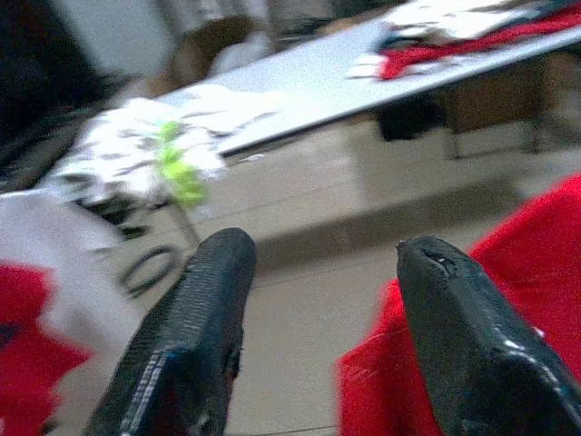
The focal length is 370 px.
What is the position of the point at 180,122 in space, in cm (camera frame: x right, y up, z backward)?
(-25.7, 21.8, -83.7)

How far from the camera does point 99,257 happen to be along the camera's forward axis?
2.942 feet

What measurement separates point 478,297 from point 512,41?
2.985ft

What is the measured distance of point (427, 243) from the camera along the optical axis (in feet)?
0.295

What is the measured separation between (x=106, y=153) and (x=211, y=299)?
897 mm

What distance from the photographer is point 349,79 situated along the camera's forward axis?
0.905 meters

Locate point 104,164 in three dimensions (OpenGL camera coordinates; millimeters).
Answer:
(-428, 120, -831)

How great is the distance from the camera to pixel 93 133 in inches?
34.93

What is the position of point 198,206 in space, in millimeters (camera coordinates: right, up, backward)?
(-212, 24, -826)

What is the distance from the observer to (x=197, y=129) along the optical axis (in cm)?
84.9

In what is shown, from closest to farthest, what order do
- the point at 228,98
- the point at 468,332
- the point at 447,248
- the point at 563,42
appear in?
the point at 468,332 → the point at 447,248 → the point at 563,42 → the point at 228,98

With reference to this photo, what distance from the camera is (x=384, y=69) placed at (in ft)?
2.758

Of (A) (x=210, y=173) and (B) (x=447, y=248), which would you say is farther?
(A) (x=210, y=173)

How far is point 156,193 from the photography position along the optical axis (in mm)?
802

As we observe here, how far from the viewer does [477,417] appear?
0.062 meters

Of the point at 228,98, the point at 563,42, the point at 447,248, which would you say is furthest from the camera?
the point at 228,98

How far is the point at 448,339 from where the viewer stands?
69 millimetres

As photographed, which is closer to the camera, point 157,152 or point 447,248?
point 447,248

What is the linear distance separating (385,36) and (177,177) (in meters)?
0.640

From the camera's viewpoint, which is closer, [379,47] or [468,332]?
[468,332]

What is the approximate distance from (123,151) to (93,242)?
230mm

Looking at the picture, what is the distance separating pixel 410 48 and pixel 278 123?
14.32 inches

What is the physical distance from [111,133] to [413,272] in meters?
0.936
